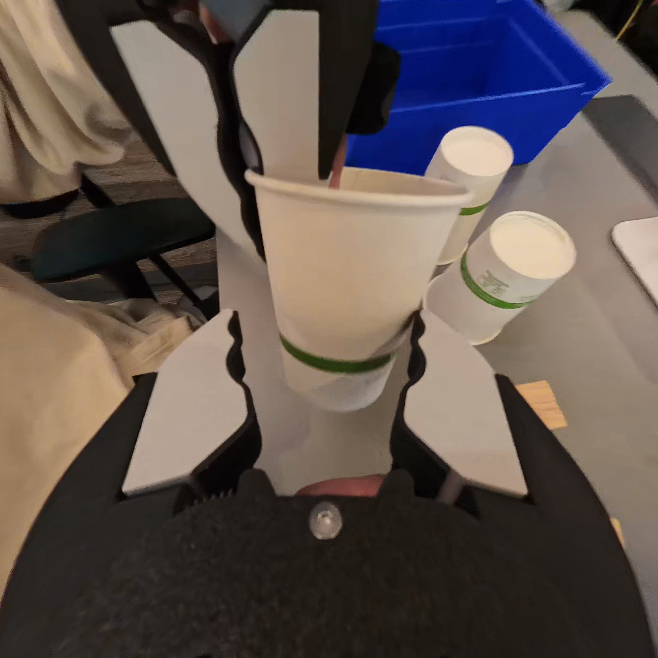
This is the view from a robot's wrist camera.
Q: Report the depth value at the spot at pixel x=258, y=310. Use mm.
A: The camera is 298 mm from the spot at pixel x=258, y=310.
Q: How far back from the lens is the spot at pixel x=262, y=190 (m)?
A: Roughly 0.092 m.
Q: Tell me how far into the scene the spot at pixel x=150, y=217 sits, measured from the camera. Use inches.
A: That's 14.9 in.
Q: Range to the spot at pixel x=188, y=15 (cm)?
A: 9.1 cm or so.
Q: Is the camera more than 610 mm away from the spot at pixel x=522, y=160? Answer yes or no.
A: No.
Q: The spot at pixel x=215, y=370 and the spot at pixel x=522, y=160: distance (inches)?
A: Around 19.4 in.
